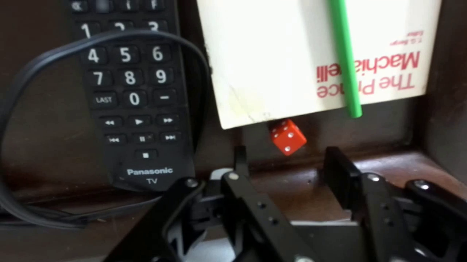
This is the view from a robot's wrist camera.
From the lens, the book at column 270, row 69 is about 152 millimeters away.
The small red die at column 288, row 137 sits 164 millimeters from the camera.
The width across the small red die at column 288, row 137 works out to 18 millimeters.
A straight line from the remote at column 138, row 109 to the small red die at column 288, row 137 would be 87 millimeters long.
